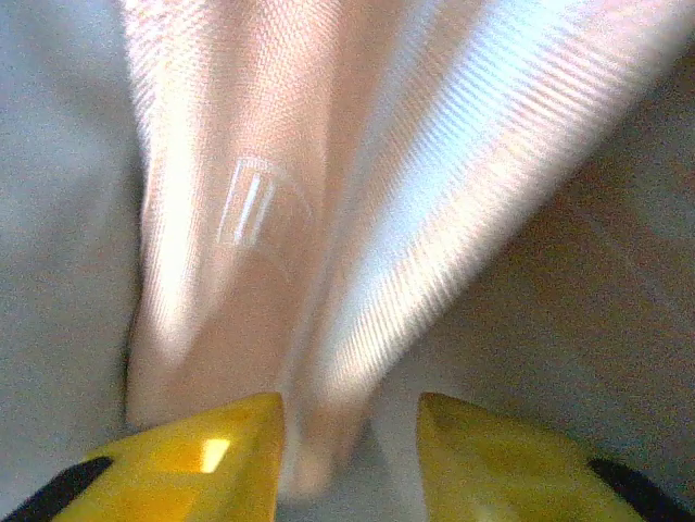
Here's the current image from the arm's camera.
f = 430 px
Of the spot at (234,423) and the spot at (224,284), the one sitting further away is the spot at (224,284).
Of the spot at (450,404) and the spot at (58,497), the one sitting further away is the spot at (450,404).
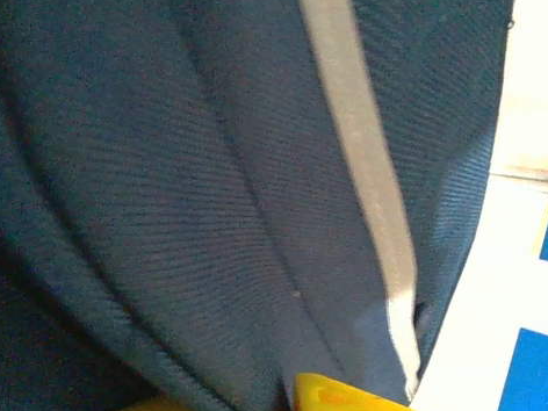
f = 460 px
Of the spot at (464,322) and the spot at (62,180), the one sitting further away is the spot at (464,322).
Of the spot at (530,122) and the spot at (249,288), the one sitting further away is the spot at (530,122).
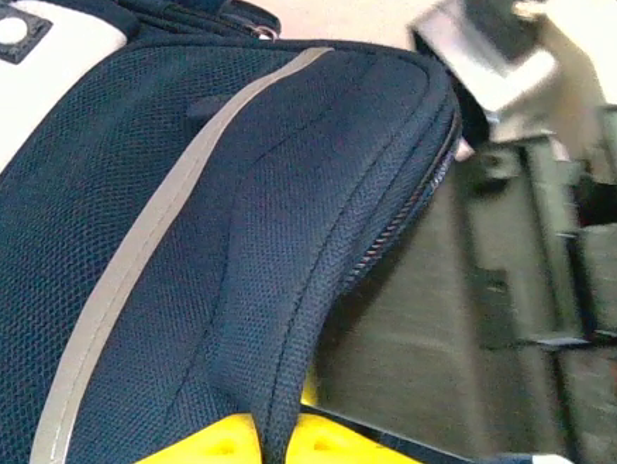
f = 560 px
Of the spot at (559,79) and the spot at (171,107), the one sitting further away is the spot at (171,107).
Of the spot at (483,361) and the spot at (3,453), the one sitting further away is the spot at (3,453).
